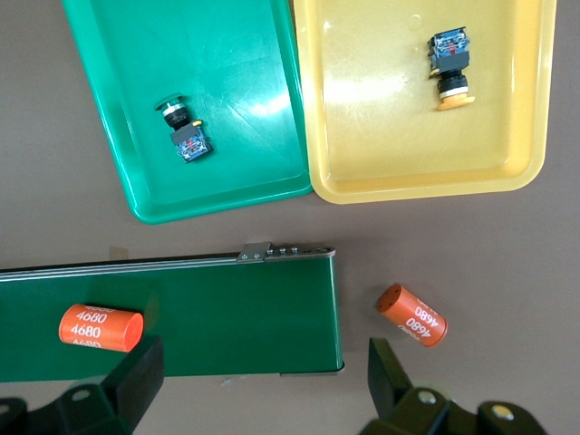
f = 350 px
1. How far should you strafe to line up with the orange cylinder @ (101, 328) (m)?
For the orange cylinder @ (101, 328): 0.217m left.
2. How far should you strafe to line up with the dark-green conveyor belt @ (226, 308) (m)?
For the dark-green conveyor belt @ (226, 308): 0.067m left.
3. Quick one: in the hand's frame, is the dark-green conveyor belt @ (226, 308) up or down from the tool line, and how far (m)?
Go 0.079m down.
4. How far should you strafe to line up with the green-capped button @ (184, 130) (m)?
For the green-capped button @ (184, 130): 0.115m left.
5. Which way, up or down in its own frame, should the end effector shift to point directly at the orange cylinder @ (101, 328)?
It's down in the gripper's frame.
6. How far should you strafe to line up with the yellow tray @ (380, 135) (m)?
For the yellow tray @ (380, 135): 0.120m right.
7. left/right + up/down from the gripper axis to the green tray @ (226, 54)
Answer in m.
Move 0.066m left and 0.226m up.
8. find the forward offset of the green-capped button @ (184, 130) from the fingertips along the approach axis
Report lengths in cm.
Roughly 27.2cm ahead of the tips.
